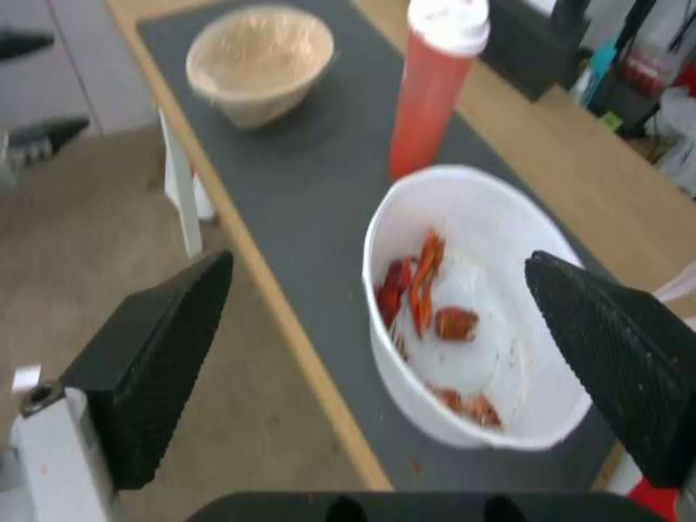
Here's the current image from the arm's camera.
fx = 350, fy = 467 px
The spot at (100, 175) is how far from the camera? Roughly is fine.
54 inches
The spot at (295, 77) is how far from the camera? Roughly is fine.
22 inches
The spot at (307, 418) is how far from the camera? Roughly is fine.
44 inches
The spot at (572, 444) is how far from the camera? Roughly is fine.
15 inches
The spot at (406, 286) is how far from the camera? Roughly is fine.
16 inches
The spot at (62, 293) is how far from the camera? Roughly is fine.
45 inches
